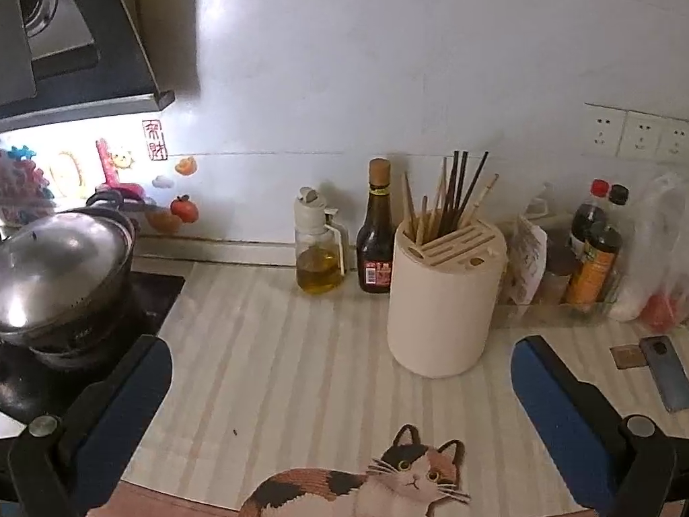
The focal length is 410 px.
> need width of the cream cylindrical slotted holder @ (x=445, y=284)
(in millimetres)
140 mm.
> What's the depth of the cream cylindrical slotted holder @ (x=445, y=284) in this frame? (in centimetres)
46.7 cm.
